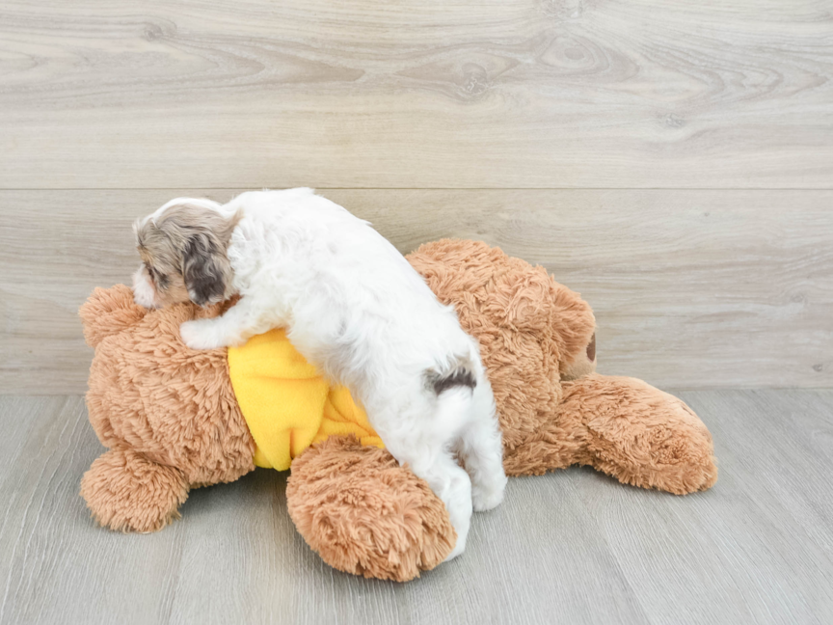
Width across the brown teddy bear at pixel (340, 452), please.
24.5 centimeters
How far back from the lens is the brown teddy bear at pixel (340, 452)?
64.9 centimeters
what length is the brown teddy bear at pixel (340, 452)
45.0 centimeters
